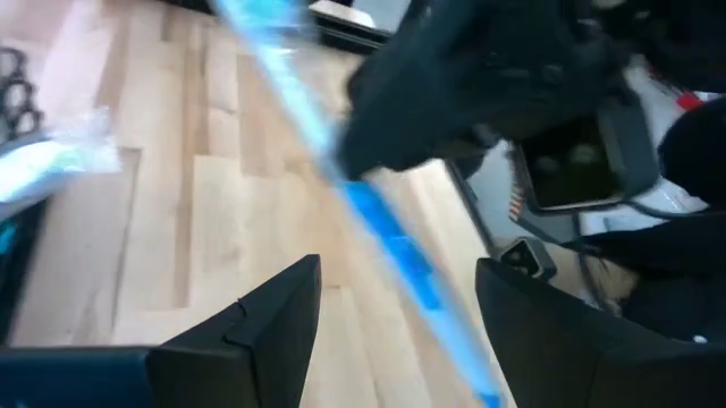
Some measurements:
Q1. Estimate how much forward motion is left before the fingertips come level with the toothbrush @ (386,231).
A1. Along where the gripper points, the separation between its tips and the toothbrush @ (386,231) is 1.2 cm.

